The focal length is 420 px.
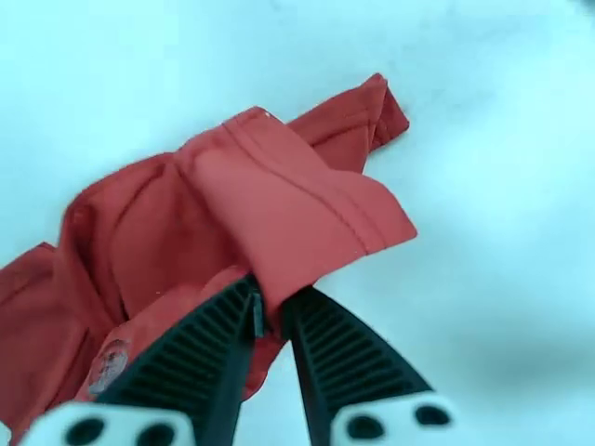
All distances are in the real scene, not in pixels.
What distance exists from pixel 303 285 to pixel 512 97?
0.168 m

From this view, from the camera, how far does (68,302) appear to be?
239mm

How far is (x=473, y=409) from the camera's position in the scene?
0.256 metres

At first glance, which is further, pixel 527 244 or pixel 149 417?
pixel 527 244

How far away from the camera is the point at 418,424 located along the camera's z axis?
75mm

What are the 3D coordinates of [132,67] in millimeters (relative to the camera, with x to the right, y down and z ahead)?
(-90, -85, 230)

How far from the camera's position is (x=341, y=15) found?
0.717 feet

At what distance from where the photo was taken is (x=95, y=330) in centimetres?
23.9

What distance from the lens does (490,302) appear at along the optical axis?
0.794 feet

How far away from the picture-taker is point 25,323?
0.251 m

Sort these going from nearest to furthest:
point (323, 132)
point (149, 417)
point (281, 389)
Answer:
point (149, 417) → point (323, 132) → point (281, 389)

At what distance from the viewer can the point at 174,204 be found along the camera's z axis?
0.718ft

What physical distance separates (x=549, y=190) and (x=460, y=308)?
0.081 m

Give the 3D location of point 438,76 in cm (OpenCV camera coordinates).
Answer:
(7.4, -7.7, 22.1)

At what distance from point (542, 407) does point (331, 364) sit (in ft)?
0.744

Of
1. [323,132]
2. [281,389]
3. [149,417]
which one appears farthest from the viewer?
[281,389]

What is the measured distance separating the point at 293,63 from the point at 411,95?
2.56 inches

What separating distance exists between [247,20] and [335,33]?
47 mm

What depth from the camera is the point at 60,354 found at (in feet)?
0.811

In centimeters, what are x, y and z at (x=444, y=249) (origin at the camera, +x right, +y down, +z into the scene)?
(8.4, 1.5, 23.8)

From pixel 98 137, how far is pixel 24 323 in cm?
12.0

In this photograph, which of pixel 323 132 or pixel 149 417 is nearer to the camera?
pixel 149 417

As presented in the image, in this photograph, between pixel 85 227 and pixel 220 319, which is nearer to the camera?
pixel 220 319
